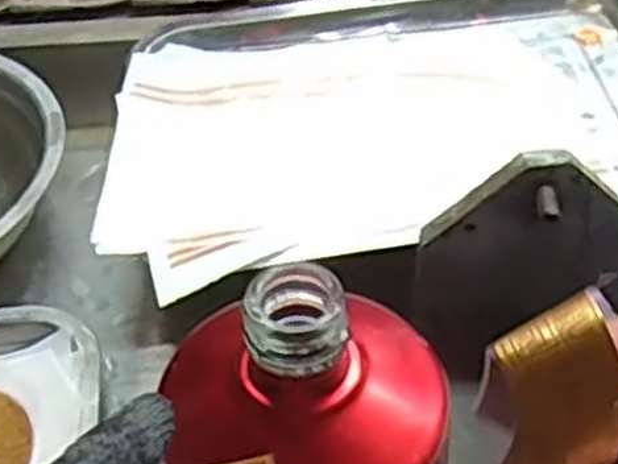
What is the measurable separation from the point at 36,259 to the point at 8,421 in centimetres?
11.5

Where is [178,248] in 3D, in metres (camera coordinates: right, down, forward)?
(-0.061, 0.008, 0.458)

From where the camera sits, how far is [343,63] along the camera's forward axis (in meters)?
0.58

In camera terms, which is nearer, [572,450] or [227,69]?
[572,450]

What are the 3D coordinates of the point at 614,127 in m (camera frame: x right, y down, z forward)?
(0.165, -0.056, 0.517)

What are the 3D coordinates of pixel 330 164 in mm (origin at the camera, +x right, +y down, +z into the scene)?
(12, -36, 523)

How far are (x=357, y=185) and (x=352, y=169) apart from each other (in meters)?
0.01

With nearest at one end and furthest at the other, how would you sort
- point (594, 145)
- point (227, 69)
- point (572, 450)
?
point (572, 450)
point (594, 145)
point (227, 69)

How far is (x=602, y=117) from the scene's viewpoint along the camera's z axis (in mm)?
524

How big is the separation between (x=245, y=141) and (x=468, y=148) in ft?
0.40

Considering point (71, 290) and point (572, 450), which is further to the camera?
point (71, 290)

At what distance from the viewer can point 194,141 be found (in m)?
0.52

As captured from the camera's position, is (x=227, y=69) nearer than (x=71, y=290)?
No

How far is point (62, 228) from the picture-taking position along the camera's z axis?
0.55 metres

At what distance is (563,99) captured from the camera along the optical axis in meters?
0.54

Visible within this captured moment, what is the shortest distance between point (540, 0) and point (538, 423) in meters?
0.45

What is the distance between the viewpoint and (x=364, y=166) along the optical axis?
520 mm

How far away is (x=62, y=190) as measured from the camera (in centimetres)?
57.0

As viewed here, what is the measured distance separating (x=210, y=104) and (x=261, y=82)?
0.04m

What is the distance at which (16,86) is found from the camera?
563 millimetres

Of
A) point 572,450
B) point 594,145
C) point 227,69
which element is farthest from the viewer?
point 227,69

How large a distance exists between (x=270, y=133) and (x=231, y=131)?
0.02 m

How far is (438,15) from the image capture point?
0.59 meters
